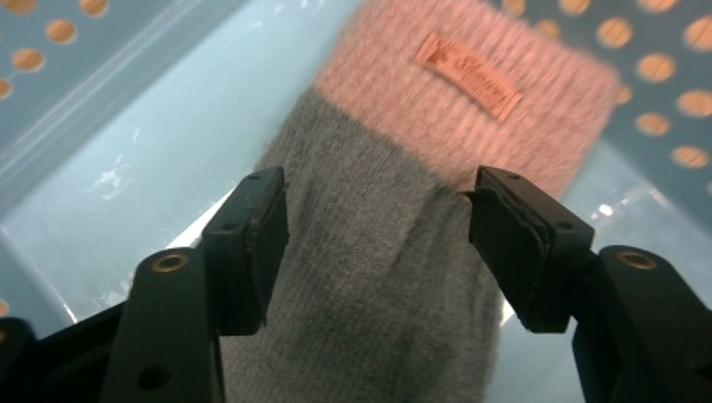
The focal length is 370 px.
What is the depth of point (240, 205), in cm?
8.5
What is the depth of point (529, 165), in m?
0.12
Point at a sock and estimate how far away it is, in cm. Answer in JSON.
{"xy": [378, 334], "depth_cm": 11.2}
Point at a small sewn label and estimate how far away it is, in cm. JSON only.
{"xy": [445, 56], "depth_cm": 13.0}
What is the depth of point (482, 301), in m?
0.12
